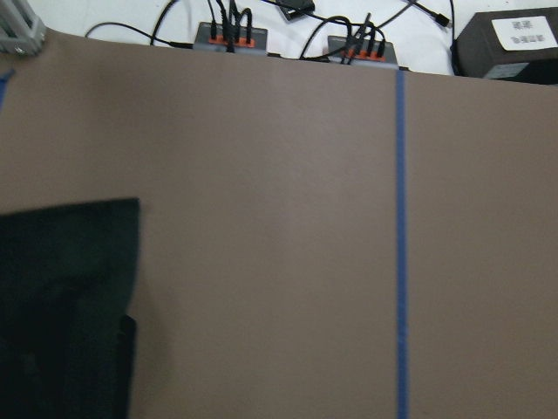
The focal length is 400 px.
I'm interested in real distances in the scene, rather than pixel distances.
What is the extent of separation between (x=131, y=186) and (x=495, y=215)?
1.173 feet

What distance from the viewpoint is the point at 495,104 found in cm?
44.3

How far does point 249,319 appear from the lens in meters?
0.35

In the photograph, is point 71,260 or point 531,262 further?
point 531,262

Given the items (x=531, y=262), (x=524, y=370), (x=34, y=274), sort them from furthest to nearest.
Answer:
(x=531, y=262) > (x=524, y=370) > (x=34, y=274)

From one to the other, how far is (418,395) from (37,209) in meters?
0.37

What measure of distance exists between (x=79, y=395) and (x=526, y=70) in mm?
618

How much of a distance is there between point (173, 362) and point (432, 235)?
0.27 meters

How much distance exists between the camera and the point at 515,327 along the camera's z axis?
374 mm

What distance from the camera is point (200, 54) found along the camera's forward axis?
1.389ft

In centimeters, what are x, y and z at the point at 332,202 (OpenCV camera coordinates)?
(5.1, -0.5, 39.1)

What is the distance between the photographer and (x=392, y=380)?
1.148 feet

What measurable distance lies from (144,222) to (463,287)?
30.3cm

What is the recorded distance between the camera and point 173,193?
378mm

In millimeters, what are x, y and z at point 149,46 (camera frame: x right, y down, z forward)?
(-136, -168, 419)

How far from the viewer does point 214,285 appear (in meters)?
0.36

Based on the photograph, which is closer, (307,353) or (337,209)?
(307,353)

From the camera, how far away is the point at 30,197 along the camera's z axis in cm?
36.3

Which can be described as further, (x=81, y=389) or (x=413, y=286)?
(x=413, y=286)

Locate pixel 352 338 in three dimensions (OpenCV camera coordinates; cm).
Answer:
(6.4, 11.5, 35.7)

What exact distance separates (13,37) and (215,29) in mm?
222

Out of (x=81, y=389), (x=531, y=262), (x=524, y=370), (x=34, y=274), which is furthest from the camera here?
(x=531, y=262)

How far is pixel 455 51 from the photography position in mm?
575
